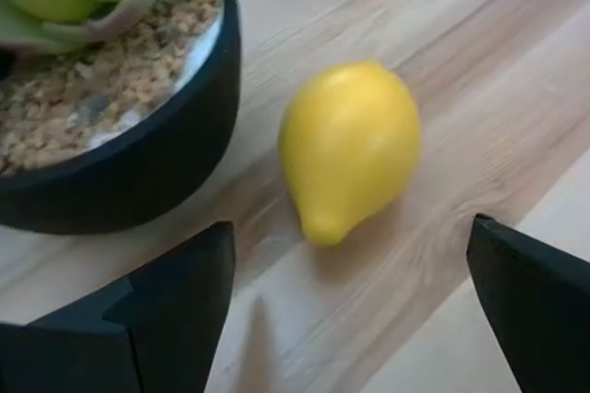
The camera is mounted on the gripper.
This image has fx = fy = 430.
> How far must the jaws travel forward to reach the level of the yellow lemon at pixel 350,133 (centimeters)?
1.7 cm
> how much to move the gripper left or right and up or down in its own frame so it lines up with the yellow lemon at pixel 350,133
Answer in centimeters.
0.1 cm right / 2.3 cm up
